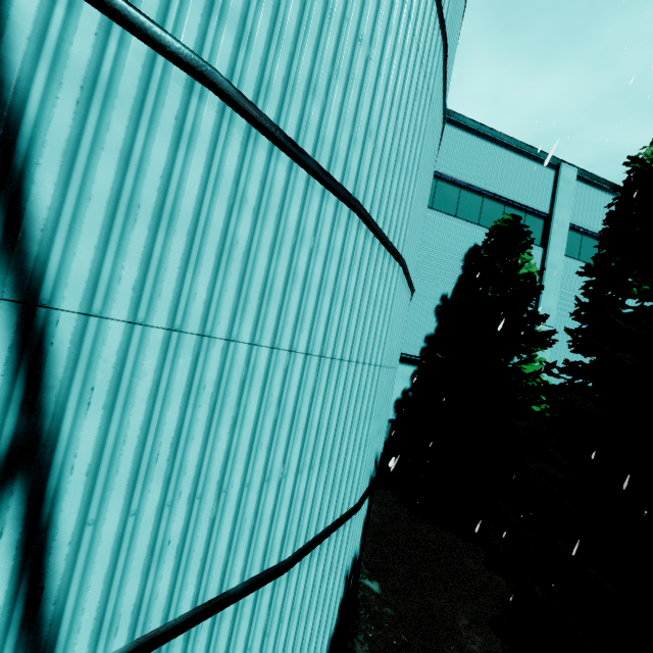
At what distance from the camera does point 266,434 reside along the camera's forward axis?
2.36m

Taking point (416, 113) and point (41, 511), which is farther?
point (416, 113)

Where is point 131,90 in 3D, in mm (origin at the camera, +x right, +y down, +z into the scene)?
(-908, -1098, 1518)

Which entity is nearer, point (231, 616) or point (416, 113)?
point (231, 616)

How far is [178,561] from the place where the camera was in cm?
192

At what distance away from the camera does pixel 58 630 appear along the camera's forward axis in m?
1.50

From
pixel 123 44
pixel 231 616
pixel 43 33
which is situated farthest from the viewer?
pixel 231 616

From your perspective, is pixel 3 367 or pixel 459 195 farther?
pixel 459 195

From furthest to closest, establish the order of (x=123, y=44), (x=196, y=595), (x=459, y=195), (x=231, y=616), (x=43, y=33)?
(x=459, y=195) → (x=231, y=616) → (x=196, y=595) → (x=123, y=44) → (x=43, y=33)

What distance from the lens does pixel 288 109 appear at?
218cm

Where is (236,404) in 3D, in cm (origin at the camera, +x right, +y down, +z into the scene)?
(-59, 51, 212)

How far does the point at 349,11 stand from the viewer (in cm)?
255

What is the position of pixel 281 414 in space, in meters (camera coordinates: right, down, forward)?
(-0.34, 0.66, 2.45)

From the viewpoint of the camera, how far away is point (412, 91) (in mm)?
3688

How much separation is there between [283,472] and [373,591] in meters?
6.06

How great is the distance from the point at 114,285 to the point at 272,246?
99 cm

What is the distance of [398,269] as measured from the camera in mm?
4105

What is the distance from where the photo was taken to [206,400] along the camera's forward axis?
1.95 meters

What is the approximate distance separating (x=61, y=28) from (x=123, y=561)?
2459mm

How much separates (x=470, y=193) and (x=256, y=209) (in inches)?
563

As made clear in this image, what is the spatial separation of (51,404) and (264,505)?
1.59 m

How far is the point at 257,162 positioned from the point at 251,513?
2.38 meters

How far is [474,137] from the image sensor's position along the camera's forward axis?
13.8 m
